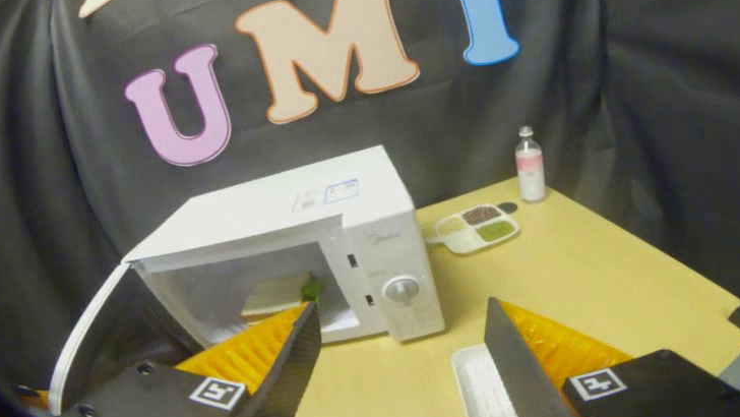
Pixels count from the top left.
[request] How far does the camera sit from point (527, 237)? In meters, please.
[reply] Roughly 0.596 m from the viewpoint.
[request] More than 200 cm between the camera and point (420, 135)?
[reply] No.
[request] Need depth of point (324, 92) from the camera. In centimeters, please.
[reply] Maybe 69.2 cm.
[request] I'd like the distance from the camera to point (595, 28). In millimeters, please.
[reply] It's 623 mm away.
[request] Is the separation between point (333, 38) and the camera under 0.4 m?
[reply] No.
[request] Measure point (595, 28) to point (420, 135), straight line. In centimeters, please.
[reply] 64.8 cm
